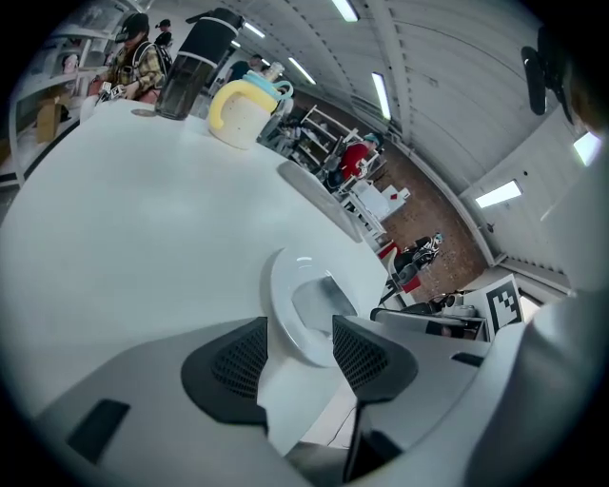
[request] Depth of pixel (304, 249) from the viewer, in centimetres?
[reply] It's roughly 21.7 centimetres from the lens.
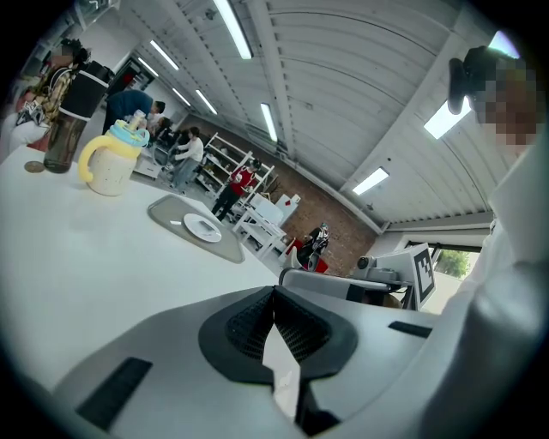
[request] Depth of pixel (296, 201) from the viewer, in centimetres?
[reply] It's roughly 389.1 centimetres from the lens.
